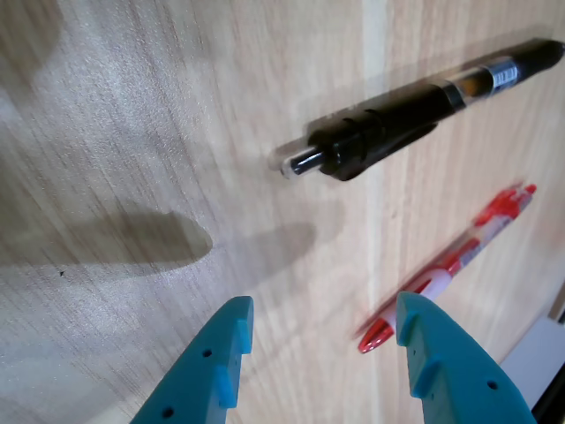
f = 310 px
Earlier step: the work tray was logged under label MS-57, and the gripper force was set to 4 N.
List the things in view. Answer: A black pen, a red pen, two blue gripper fingers and part of a pale object at the right edge are on or above a light wooden surface.
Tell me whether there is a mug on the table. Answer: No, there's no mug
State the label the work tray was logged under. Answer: MS-57
the black pen near (397, 115) further from lens than the spot at (207, 124) Answer: yep
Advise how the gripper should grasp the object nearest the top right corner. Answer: Gently, across the middle of its barrel
Can you measure the spot at (345, 24) to the spot at (288, 221)? Answer: approximately 79mm
Work out how far the red pen near (451, 264) is from the camera's viewpoint. Answer: approximately 232mm
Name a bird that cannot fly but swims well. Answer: A penguin cannot fly but swims very well.
